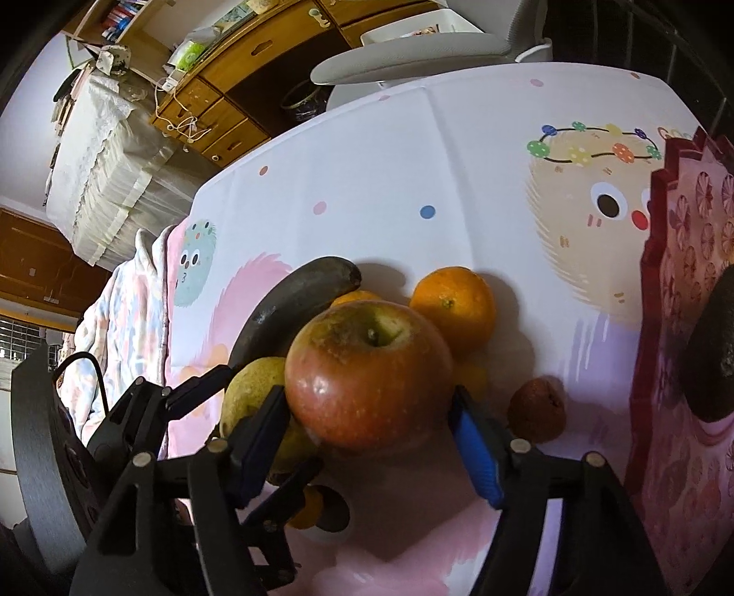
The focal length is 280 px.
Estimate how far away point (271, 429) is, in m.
0.089
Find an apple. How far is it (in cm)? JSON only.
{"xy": [368, 371], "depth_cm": 8.4}
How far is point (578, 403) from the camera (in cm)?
11.7
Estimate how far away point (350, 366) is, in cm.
8.6
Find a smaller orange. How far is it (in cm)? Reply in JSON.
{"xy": [454, 299], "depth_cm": 12.5}
